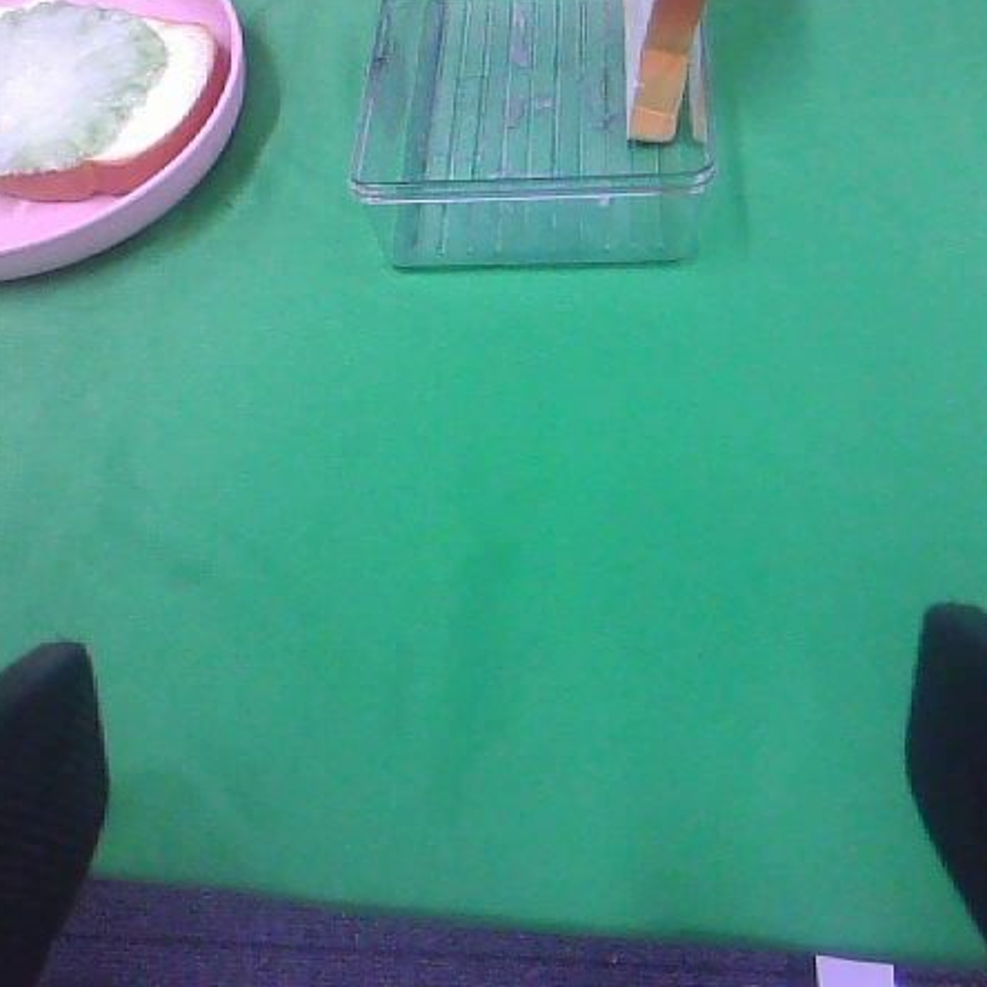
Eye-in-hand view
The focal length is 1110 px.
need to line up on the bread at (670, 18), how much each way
Move 74 mm to the right and 62 mm up to align with the bread at (670, 18).
